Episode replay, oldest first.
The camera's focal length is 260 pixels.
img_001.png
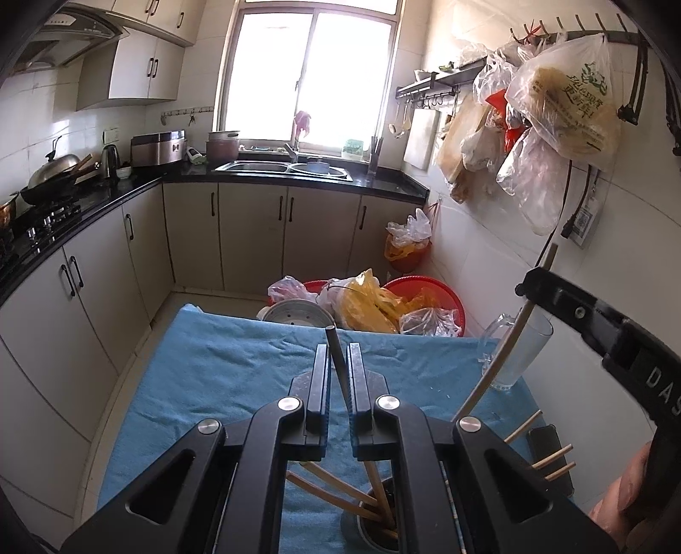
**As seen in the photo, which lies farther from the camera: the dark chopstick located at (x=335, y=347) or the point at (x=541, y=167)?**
the point at (x=541, y=167)

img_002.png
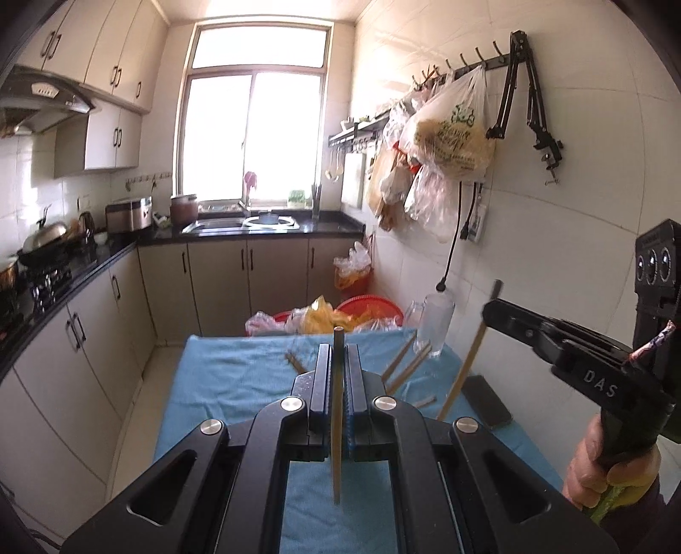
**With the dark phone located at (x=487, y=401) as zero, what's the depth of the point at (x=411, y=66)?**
Roughly 39.4 centimetres farther from the camera.

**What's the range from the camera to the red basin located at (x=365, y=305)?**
Somewhere near 114.9 centimetres.

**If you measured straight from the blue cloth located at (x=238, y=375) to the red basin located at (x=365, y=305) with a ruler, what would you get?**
Roughly 72.1 centimetres in a straight line.

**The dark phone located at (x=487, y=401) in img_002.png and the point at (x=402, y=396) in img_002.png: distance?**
Best guess: 20.4 centimetres.

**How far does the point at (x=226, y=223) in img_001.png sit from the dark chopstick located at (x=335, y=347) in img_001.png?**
Estimated: 135.6 centimetres.

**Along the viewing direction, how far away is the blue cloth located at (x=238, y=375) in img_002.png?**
51.8 centimetres.

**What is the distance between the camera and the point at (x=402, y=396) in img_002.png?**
Depth: 51.0 centimetres.

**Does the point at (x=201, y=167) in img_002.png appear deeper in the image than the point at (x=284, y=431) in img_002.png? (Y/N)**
Y.

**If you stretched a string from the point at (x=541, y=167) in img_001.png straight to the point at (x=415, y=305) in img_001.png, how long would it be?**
Looks like 60.1 centimetres.

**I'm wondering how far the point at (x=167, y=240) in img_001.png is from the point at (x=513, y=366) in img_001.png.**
167.0 centimetres

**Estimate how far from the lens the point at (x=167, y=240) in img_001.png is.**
Looks like 129.8 centimetres.

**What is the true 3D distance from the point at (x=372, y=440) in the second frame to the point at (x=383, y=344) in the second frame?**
About 63.9 centimetres apart.

